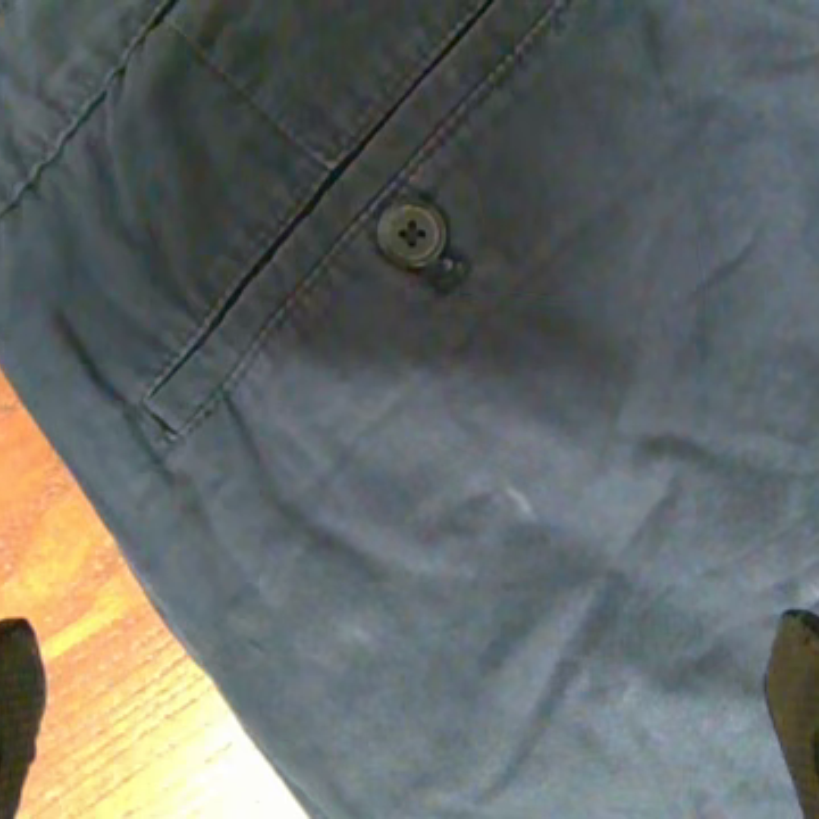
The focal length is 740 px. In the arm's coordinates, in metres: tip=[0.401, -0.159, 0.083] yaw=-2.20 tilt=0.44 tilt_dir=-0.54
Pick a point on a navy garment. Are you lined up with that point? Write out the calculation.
Navy garment: pixel (478, 478)
Going straight down, the gripper lands at: (412, 564)
Offset right in the picture ≈ 0.014 m
Offset up in the picture ≈ 0.019 m
Picture right, in the arm's axes = (cos(yaw), sin(yaw)) = (cos(-2.20), sin(-2.20)) = (-0.589, -0.808)
Picture up, in the arm's axes = (-sin(yaw), cos(yaw)) = (0.808, -0.589)
Move = offset right × picture right + offset up × picture up = 0.014 × (-0.589, -0.808) + 0.019 × (0.808, -0.589) = (0.007, -0.023) m
Target = tip + move = (0.401, -0.159) + (0.007, -0.023) = (0.408, -0.182) m
Distance to move = √(0.007² + (-0.023)²) = 0.024 m
Lined up (within 0.02 m)? 0.024 ≥ 0.02, so no
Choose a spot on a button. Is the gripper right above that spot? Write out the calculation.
Button: pixel (412, 224)
Going straight down, the gripper lands at: (412, 564)
Offset right in the picture ≈ 0.000 m
Offset up in the picture ≈ 0.077 m
Picture right, in the arm's axes = (cos(yaw), sin(yaw)) = (cos(-2.20), sin(-2.20)) = (-0.589, -0.808)
Picture up, in the arm's axes = (-sin(yaw), cos(yaw)) = (0.808, -0.589)
Move = offset right × picture right + offset up × picture up = 0.000 × (-0.589, -0.808) + 0.077 × (0.808, -0.589) = (0.062, -0.045) m
Target = tip + move = (0.401, -0.159) + (0.062, -0.045) = (0.463, -0.204) m
Distance to move = √(0.062² + (-0.045)²) = 0.077 m
Lined up (within 0.02 m)? 0.077 ≥ 0.02, so no
